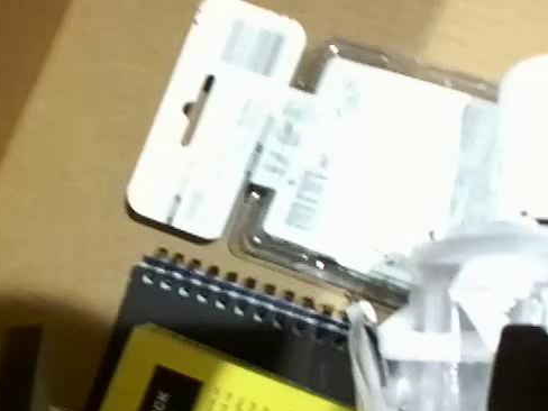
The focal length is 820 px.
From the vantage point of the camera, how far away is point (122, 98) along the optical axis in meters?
0.380

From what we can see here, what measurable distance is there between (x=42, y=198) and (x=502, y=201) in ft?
0.635

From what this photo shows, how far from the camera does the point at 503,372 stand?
6.57 inches

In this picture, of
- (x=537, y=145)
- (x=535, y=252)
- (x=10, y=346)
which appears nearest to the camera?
(x=10, y=346)

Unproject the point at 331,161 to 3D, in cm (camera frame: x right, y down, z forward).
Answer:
(2.3, -1.8, 35.7)

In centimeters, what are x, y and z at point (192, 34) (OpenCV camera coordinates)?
(-3.6, -7.4, 36.6)

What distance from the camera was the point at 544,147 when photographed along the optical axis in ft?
1.011

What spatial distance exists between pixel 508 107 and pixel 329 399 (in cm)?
12.8

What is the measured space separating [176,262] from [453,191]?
0.381 feet

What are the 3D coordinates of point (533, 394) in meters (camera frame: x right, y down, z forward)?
(0.046, 0.034, 0.156)

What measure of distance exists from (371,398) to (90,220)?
0.500ft

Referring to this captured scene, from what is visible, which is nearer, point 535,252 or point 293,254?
point 535,252

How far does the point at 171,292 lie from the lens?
13.95 inches

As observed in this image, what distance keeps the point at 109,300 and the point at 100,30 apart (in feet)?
0.422

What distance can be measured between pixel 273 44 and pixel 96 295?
0.438ft

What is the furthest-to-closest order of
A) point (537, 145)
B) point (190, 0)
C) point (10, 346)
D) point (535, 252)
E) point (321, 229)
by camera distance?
point (190, 0) > point (321, 229) > point (537, 145) > point (535, 252) > point (10, 346)

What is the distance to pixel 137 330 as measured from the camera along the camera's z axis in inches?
12.72

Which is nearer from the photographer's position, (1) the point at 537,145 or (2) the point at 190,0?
(1) the point at 537,145

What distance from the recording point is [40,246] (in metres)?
0.363

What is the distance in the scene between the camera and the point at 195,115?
360mm

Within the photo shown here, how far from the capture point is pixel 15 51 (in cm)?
35.0

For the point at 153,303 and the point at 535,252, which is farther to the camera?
the point at 153,303

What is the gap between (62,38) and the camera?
388 millimetres
